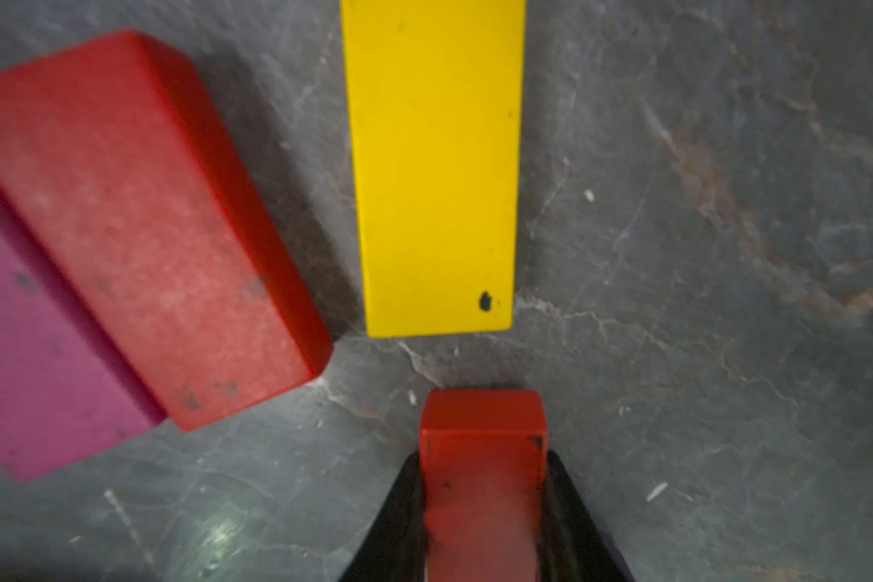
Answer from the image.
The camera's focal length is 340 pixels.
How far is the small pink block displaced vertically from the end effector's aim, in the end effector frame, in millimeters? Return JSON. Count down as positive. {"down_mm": -40}
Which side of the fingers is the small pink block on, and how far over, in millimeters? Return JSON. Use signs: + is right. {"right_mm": -74}
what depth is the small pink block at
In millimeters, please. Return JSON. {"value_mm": 63}
